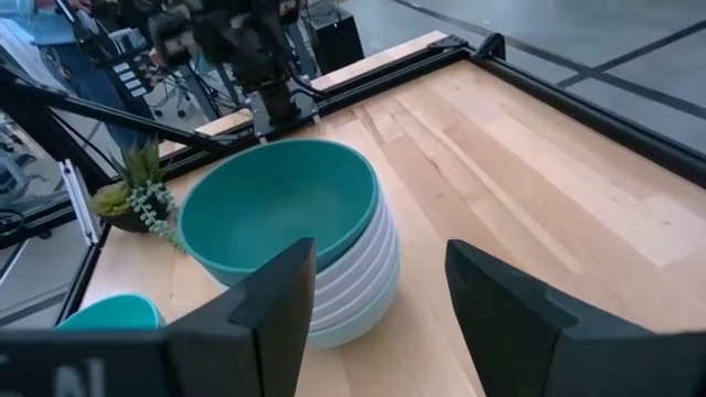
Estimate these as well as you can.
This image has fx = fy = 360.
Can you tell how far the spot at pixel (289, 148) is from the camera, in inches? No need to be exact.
12 inches

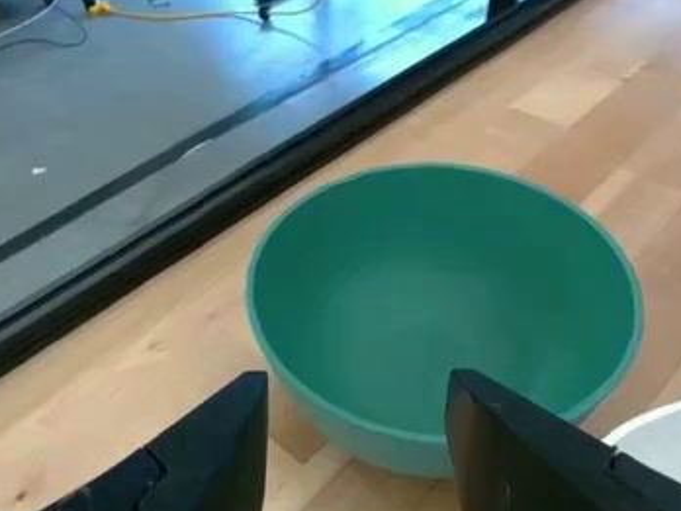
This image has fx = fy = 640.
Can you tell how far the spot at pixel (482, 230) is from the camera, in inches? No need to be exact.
12 inches

